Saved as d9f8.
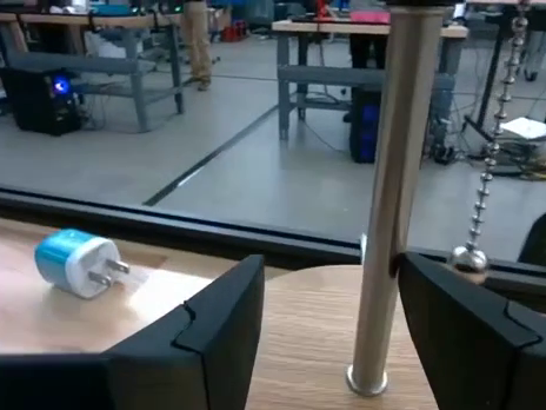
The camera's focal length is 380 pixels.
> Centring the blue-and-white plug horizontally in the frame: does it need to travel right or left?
Right.
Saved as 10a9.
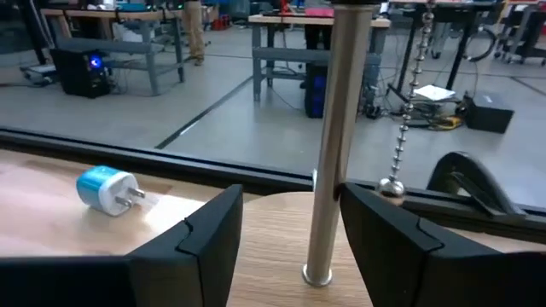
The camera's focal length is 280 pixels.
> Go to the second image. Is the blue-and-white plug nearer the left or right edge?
Left.
